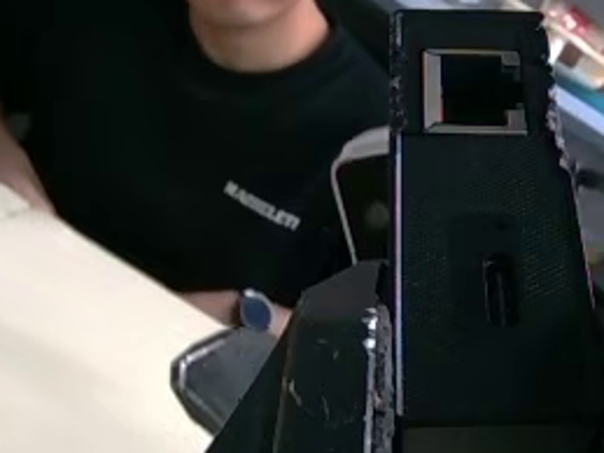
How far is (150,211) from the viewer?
2.972ft

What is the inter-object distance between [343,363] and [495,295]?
0.074 feet

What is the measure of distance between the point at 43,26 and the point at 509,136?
88.4cm

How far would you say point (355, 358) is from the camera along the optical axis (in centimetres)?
7.5

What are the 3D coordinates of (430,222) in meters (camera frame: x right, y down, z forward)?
(0.014, 0.000, 0.097)

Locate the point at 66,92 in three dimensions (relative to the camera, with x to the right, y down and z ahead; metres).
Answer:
(-0.227, -0.131, 0.918)

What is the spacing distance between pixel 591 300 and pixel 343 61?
84.6cm

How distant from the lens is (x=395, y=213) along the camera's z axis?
0.099 meters

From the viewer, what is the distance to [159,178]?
0.904 metres

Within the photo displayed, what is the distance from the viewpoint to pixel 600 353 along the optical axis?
0.084 metres

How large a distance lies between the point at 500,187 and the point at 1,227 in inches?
25.65

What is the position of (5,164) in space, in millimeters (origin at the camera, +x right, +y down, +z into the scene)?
(-279, -59, 903)

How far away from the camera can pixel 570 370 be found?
0.084m

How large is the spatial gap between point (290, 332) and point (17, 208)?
0.733m

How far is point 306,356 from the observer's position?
2.98 inches

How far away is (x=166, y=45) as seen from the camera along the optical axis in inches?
35.42

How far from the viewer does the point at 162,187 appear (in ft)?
2.965

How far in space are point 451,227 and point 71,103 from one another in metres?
0.862
